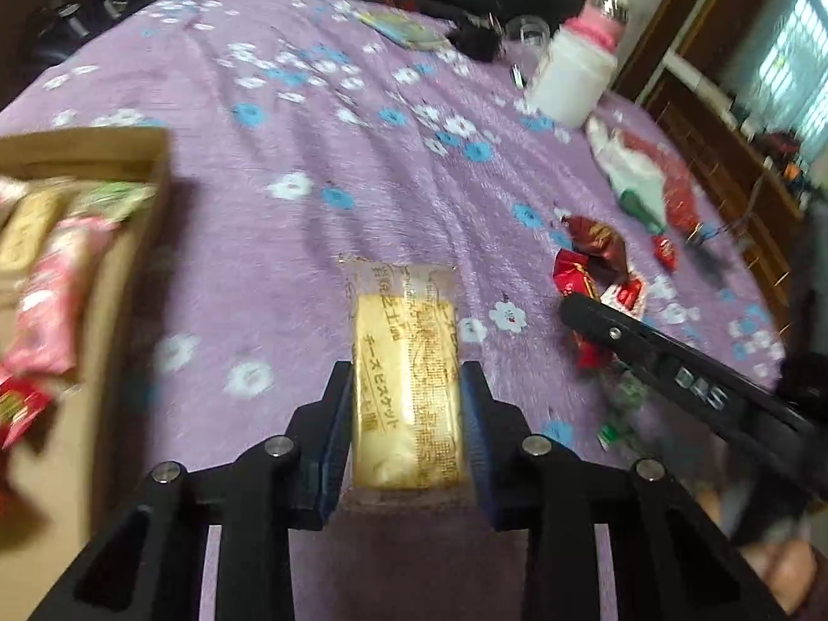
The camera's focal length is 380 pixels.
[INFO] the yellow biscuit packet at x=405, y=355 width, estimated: 3.2 cm
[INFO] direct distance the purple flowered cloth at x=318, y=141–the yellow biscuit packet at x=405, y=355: 19.7 cm
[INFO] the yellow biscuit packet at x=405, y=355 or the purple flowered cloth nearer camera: The yellow biscuit packet
